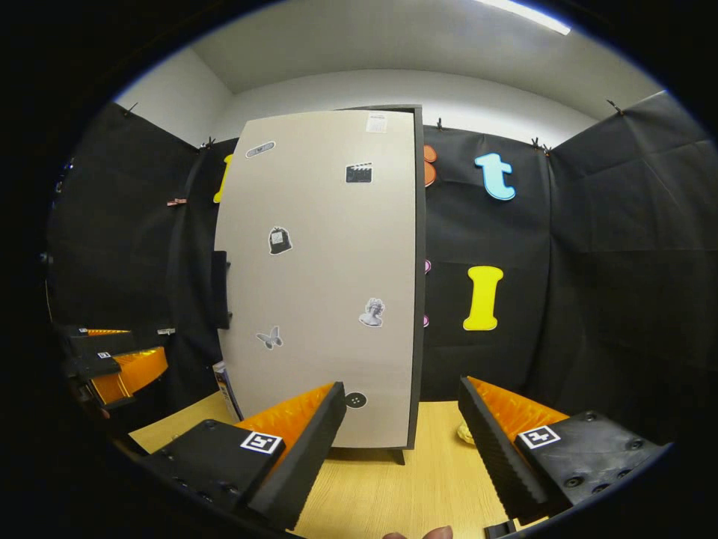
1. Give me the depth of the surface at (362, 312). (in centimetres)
32.9
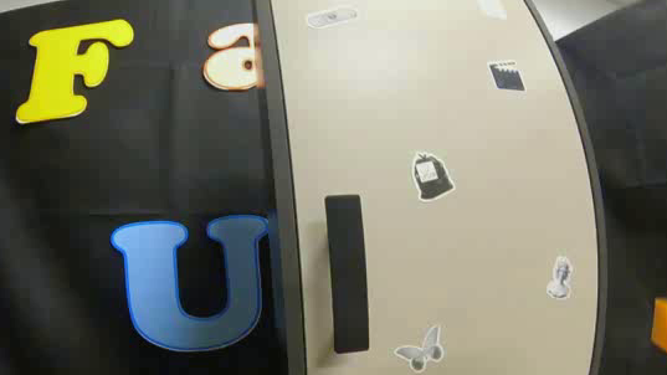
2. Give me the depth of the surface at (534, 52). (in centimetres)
44.3
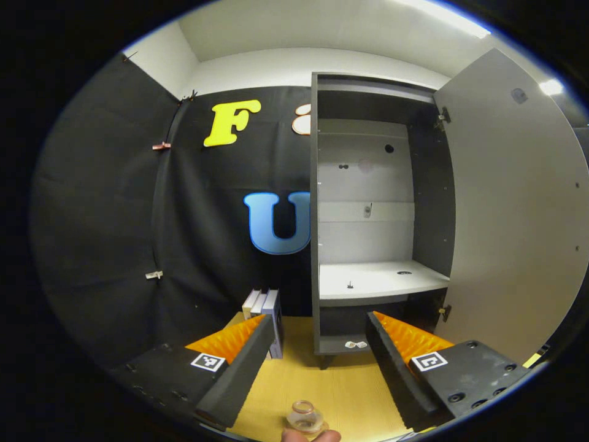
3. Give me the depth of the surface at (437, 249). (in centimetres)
46.3
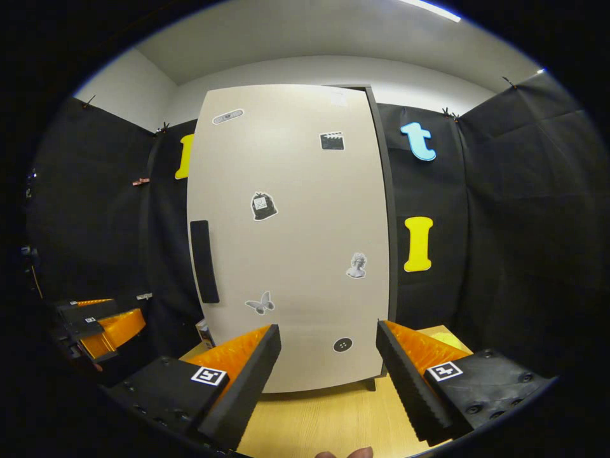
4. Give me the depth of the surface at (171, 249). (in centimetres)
86.0
